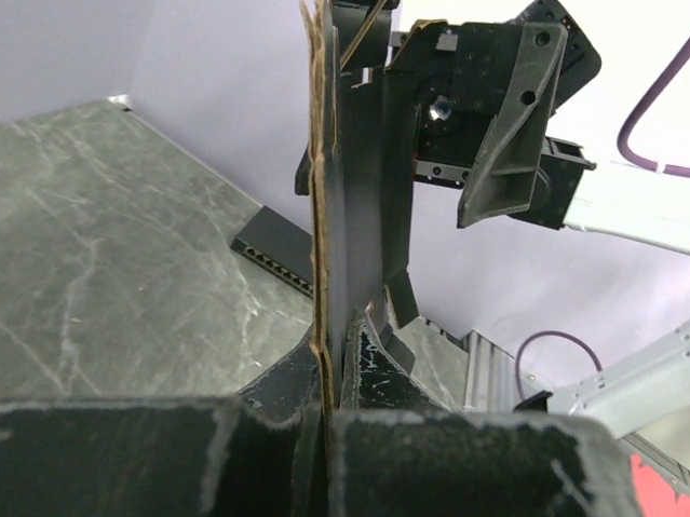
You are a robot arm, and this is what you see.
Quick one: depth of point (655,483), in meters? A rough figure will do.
About 0.77 meters
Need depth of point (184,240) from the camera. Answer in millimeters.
About 612 millimeters
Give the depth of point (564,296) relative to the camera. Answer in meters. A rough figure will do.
About 0.73 meters
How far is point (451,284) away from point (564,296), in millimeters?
About 180 millimeters
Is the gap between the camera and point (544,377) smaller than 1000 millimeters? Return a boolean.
True
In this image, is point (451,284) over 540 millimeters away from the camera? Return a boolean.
True
